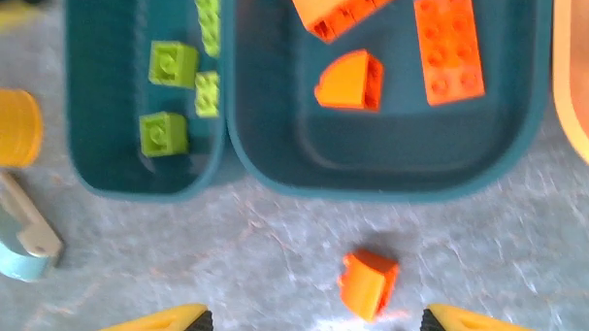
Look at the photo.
Out of the orange lego near (x=444, y=14) and the orange brick near (x=367, y=281), which is farther from where the gripper's fingertips are?
a: the orange lego b: the orange brick
Answer: a
Choose right or left: which way should the square green brick near (x=165, y=128) move to be centred horizontally in this photo?
a: right b: left
Answer: a
can you tell me if the square green brick near (x=165, y=128) is down or up from the orange lego near (x=444, y=14) in the picture?
a: down b: up
Answer: a
